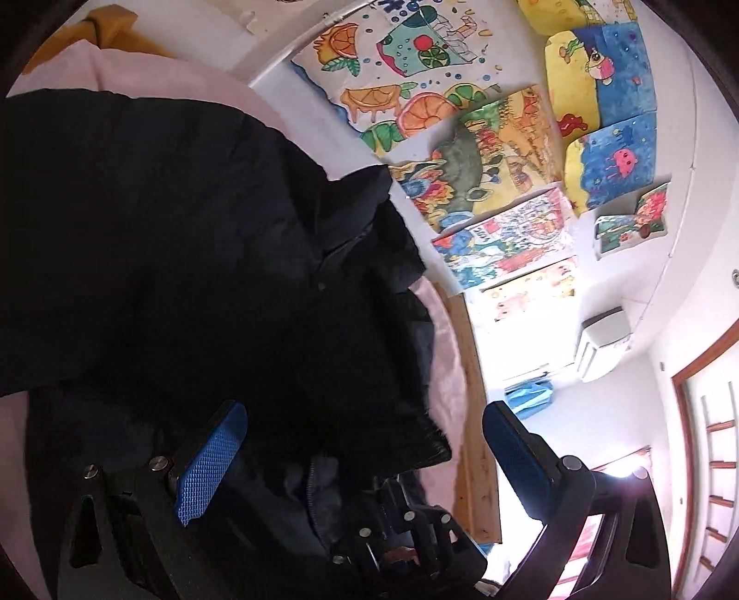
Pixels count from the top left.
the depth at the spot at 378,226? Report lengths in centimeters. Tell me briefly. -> That's 40.8 cm.
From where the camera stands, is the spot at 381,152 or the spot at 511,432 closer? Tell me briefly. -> That would be the spot at 511,432.
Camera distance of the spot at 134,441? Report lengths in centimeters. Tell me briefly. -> The depth is 12.1 cm.
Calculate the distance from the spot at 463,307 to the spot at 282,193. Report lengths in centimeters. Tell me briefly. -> Around 65.8 cm, point to point.
